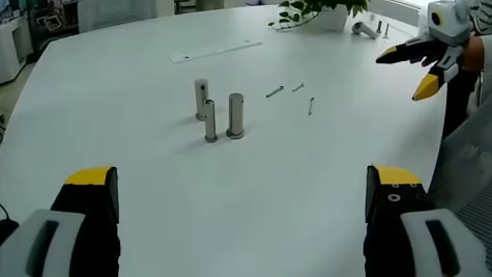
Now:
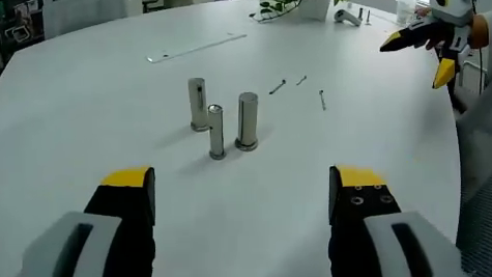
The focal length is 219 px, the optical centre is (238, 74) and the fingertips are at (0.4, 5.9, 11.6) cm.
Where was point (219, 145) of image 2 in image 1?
[212, 131]
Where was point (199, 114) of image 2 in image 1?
[202, 107]
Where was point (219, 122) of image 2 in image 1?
[211, 113]
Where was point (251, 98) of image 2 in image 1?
[239, 97]
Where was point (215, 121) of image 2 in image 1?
[208, 112]
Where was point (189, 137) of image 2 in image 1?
[192, 124]
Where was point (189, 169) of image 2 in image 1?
[185, 149]
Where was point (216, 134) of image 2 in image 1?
[210, 123]
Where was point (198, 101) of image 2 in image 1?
[201, 97]
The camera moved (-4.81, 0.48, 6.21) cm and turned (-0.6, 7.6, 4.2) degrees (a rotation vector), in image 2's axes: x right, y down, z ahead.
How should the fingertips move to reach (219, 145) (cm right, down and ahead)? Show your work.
In image 1: (212, 131)
Lens distortion: small
Without the rotation = (212, 131) rotated by (0.6, -7.6, -4.2) degrees = (186, 133)
Disparity in x = 186 - 219 = -33 px
Pixels from centre = 186 - 238 = -52 px
Depth = (focal length * move right - pixels from centre * move ahead) / disparity = (219 * (-4.81) - (-52) * 6.21) / (-33) = (-1053.39 - (-322.92)) / (-33) = -730.47 / (-33) = 22.1 cm
Right of the camera ~ -2.0 cm
Down from the camera ~ 7.4 cm
From the fingertips = (right, down, depth) - fingertips = (-2.0, 7.4, 22.1) - (0.4, 5.9, 11.6) = (-2.4, 1.5, 10.5) cm
Would closing now pinch that exact spot? no
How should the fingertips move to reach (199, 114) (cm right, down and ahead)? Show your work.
In image 1: (202, 107)
Lens distortion: small
Without the rotation = (202, 107) rotated by (0.6, -7.6, -4.2) degrees = (174, 109)
Disparity in x = 174 - 199 = -25 px
Pixels from centre = 174 - 238 = -64 px
Depth = (focal length * move right - pixels from centre * move ahead) / disparity = (219 * (-4.81) - (-64) * 6.21) / (-25) = (-1053.39 - (-397.44)) / (-25) = -655.95 / (-25) = 26.2 cm
Right of the camera ~ -4.8 cm
Down from the camera ~ 4.9 cm
From the fingertips = (right, down, depth) - fingertips = (-4.8, 4.9, 26.2) - (0.4, 5.9, 11.6) = (-5.2, -1.0, 14.6) cm
Would closing now pinch that exact spot? no
